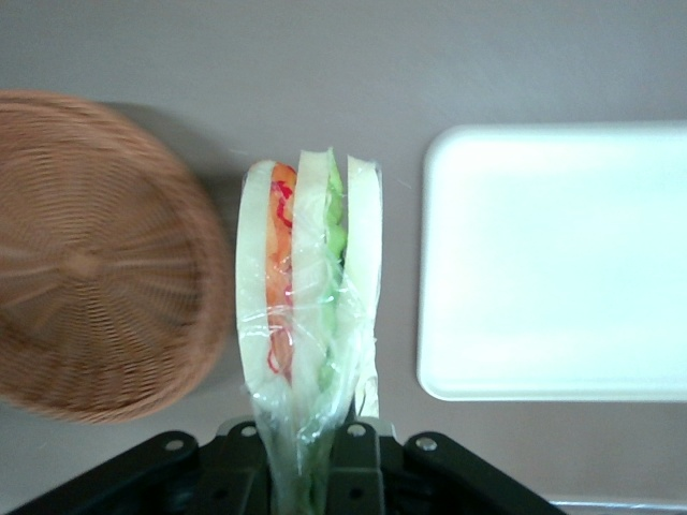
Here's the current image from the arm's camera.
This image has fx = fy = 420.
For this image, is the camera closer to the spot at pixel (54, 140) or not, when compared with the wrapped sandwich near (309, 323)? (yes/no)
no

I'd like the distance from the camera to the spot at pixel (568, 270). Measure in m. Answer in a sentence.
Measured from the camera, the spot at pixel (568, 270) is 0.391 metres away.

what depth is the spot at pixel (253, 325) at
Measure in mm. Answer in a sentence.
The spot at pixel (253, 325) appears at a camera distance of 124 millimetres.

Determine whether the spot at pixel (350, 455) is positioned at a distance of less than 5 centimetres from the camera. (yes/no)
no

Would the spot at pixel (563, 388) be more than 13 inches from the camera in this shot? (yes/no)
yes

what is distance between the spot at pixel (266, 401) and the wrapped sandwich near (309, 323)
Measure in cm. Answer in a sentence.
Measured in 3D, the distance from the spot at pixel (266, 401) to the wrapped sandwich near (309, 323) is 2.5 centimetres.

